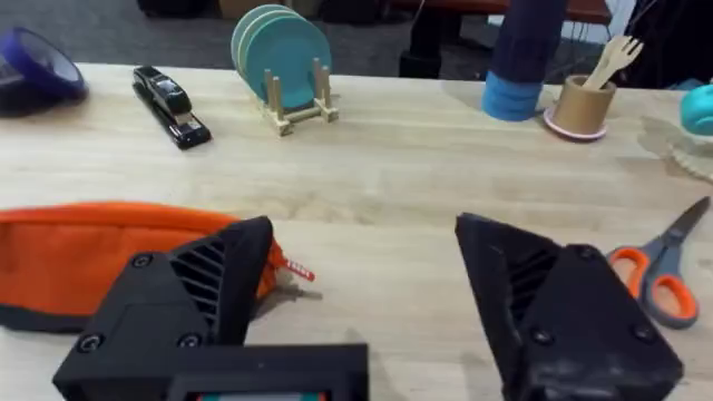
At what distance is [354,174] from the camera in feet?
1.532

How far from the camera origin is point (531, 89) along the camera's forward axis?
0.526 meters

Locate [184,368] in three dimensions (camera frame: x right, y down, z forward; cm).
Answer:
(-4.3, 4.2, 9.8)

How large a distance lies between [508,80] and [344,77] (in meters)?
0.245

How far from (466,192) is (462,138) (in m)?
0.103

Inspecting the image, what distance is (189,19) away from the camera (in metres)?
3.187

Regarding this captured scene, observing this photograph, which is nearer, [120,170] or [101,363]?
[101,363]

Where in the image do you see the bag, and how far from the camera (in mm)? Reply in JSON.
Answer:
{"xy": [67, 262], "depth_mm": 299}

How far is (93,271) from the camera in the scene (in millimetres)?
301

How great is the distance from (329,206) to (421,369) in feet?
0.616

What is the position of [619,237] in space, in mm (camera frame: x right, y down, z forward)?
(257, 43, 404)

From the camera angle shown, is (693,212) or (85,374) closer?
(85,374)

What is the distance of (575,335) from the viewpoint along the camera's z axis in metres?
0.109

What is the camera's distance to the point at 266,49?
495 millimetres

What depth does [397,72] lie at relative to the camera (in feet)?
8.372

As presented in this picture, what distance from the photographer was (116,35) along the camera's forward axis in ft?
9.695

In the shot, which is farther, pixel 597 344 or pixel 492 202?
pixel 492 202

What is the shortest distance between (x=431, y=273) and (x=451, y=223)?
6.8 centimetres
